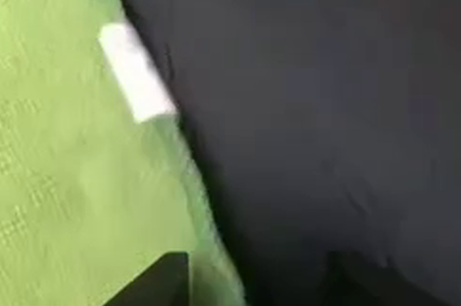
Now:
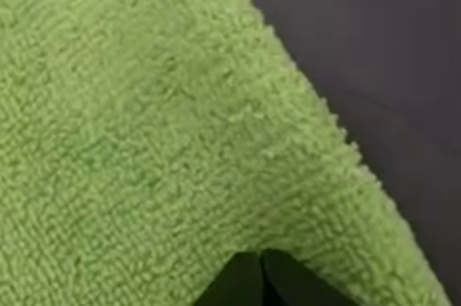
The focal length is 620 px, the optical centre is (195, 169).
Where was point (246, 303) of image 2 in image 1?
on the gripper
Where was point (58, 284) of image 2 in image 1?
out of view
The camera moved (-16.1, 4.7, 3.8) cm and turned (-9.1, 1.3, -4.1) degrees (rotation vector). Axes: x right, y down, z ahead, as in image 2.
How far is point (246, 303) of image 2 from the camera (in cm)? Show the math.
Match in image 1: it moves with the camera, so can't triangulate
Estimated depth: about 8.2 cm
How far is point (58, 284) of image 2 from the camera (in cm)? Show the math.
Match in image 1: out of view, so can't triangulate
Estimated depth: about 11.8 cm
